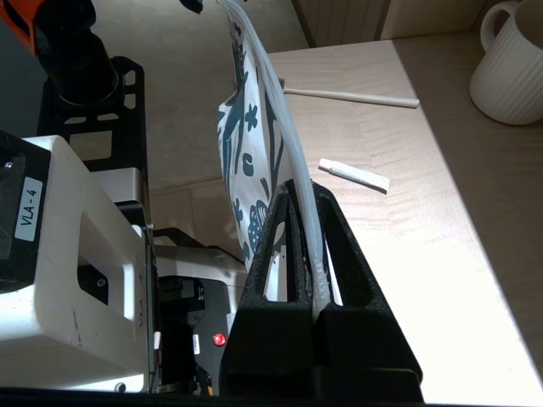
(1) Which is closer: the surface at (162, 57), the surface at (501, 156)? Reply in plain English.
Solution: Comparing how far the surface at (162, 57) and the surface at (501, 156) are from the camera, the nearer is the surface at (501, 156).
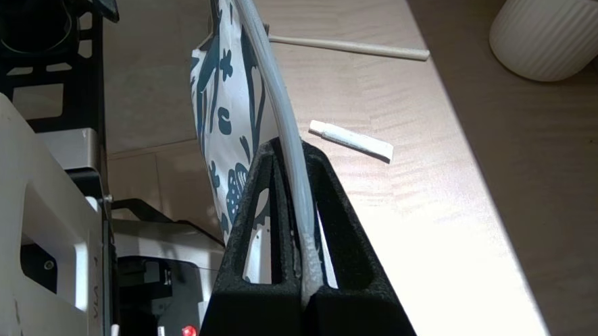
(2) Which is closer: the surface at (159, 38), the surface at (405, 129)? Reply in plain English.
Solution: Comparing how far the surface at (159, 38) and the surface at (405, 129) are from the camera, the nearer is the surface at (405, 129).
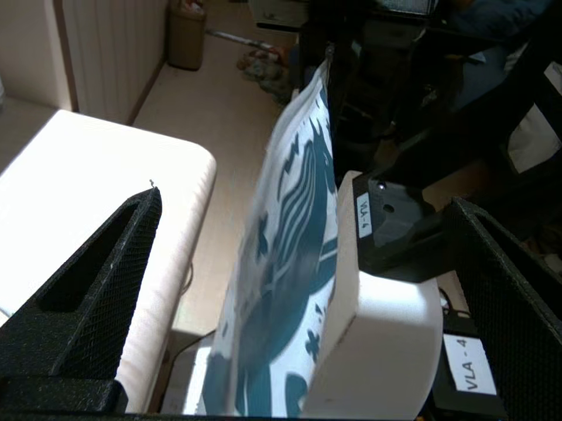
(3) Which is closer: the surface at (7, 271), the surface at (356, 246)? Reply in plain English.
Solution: Comparing how far the surface at (7, 271) and the surface at (356, 246) are from the camera, the nearer is the surface at (356, 246).
